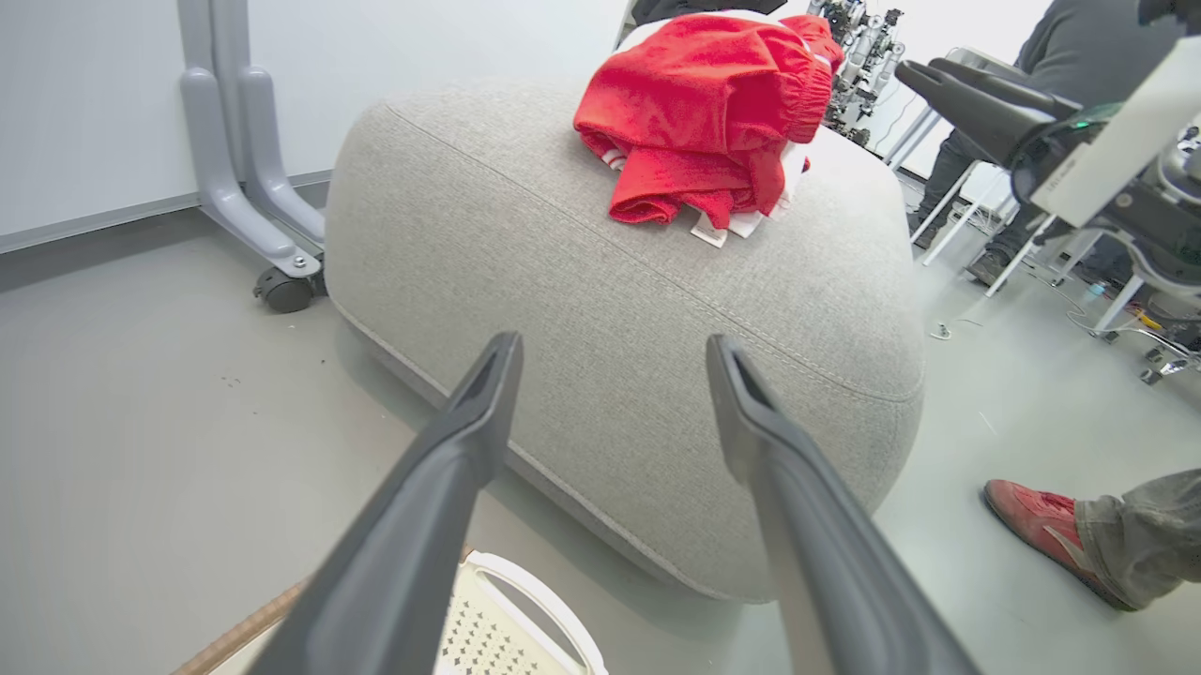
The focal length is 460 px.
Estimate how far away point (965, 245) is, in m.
2.281
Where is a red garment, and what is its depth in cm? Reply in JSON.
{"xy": [698, 101], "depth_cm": 29.2}
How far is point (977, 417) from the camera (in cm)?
101.3
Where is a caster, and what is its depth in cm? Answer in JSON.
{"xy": [285, 292], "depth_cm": 57.4}
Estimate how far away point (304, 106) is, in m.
0.650
